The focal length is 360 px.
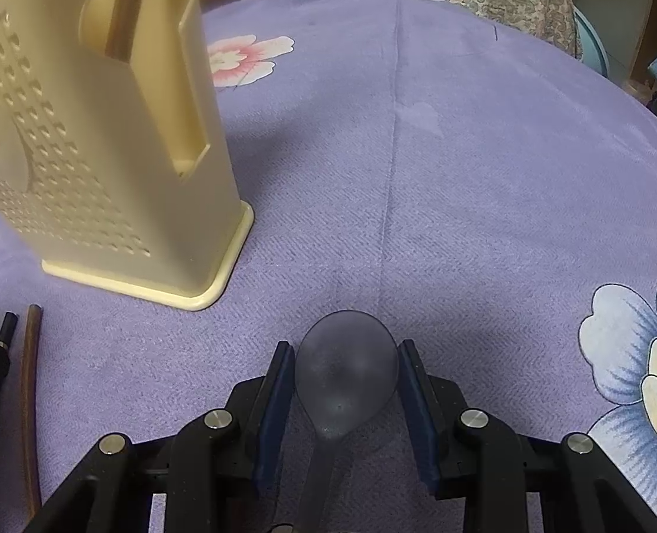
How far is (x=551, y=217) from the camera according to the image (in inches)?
6.28

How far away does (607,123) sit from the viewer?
0.679 ft

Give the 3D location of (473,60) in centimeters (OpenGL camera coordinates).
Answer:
(12.7, 18.4, -26.5)

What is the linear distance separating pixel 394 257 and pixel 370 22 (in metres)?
0.313

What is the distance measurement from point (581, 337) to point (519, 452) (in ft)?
0.290

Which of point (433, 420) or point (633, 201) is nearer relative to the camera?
point (433, 420)

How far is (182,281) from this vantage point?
13.8cm

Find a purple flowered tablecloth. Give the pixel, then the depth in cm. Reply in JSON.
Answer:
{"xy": [492, 174], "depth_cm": 18.0}

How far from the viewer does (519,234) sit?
156 mm

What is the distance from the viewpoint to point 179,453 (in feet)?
0.215

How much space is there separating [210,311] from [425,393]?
0.096 metres

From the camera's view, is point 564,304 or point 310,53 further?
point 310,53

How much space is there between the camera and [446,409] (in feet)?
0.277

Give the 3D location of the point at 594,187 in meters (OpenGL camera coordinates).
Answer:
(0.158, 0.047, -0.169)

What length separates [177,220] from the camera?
0.118 metres

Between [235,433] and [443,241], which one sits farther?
[443,241]

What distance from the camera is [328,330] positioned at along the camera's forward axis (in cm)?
12.7

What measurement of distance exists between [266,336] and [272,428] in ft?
0.190

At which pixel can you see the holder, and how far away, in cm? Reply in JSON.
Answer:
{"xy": [69, 116], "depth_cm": 6.8}
